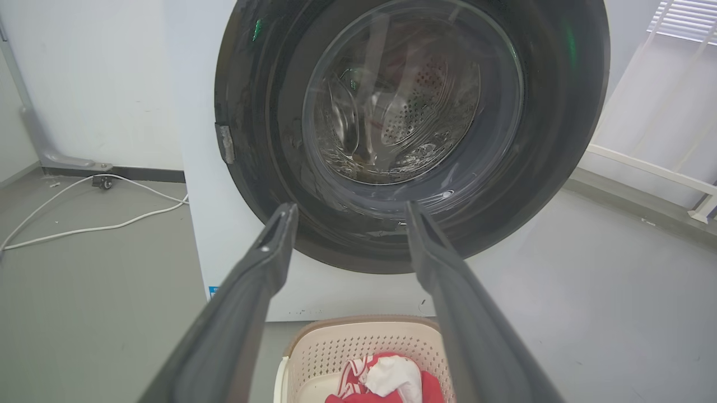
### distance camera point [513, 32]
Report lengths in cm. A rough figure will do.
32

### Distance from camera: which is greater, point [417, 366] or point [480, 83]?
point [417, 366]

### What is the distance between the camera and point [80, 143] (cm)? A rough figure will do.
91

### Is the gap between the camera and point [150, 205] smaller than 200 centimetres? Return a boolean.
True

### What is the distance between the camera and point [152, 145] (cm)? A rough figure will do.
96

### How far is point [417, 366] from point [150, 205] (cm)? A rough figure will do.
95

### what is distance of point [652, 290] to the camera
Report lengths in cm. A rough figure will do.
89

